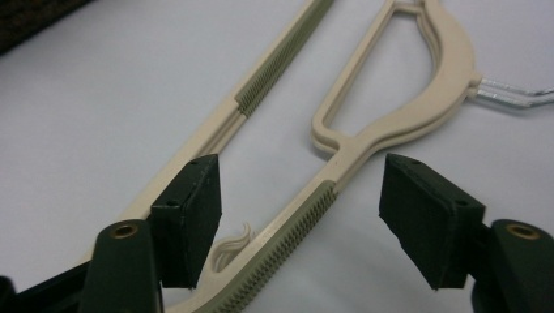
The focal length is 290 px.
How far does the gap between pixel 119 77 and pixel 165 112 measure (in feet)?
0.204

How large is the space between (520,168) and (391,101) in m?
0.075

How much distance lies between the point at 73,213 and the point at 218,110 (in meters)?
0.103

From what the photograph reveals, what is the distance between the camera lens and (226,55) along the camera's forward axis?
0.221 m

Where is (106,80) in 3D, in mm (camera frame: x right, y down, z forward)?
(-133, -60, 221)

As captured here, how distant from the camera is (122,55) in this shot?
23.7cm

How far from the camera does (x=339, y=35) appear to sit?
21.9 centimetres

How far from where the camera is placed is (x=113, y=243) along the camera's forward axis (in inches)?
2.42

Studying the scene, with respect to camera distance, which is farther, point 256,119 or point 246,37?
point 246,37

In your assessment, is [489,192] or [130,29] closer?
[489,192]

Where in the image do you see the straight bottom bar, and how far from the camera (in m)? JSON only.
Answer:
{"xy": [260, 98], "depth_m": 0.190}

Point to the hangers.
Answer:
(307, 209)

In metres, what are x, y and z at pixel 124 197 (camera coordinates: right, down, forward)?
(-0.086, 0.024, 0.161)

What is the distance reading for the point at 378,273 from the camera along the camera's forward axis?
12.5 centimetres

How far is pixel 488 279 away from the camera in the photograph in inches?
2.48

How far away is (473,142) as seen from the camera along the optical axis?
0.512ft

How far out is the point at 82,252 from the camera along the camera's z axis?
146 millimetres

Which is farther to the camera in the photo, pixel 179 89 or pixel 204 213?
pixel 179 89

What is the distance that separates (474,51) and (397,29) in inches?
2.17
